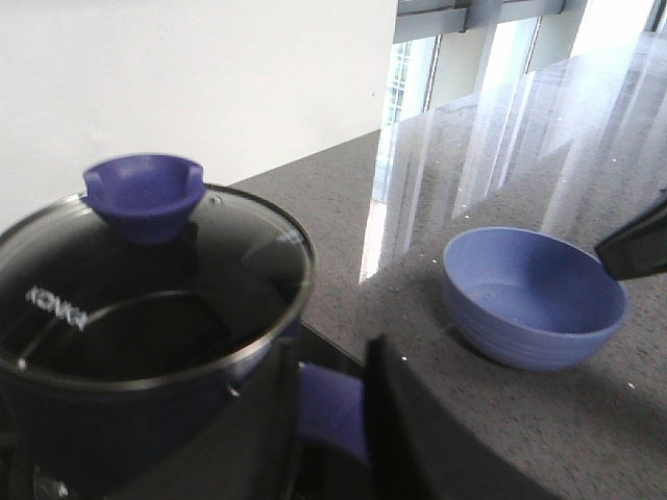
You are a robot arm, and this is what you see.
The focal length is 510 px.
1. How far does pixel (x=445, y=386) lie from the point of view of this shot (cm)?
41.0 centimetres.
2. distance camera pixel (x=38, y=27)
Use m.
It's 0.419 metres away.
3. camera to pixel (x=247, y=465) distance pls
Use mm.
Around 73 millimetres.
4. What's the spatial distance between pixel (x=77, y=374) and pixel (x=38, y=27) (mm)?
Roughly 330 millimetres in a straight line.
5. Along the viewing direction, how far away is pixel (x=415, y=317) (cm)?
Pixel (x=415, y=317) sits about 47.7 centimetres away.
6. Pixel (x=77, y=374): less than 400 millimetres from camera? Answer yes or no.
yes
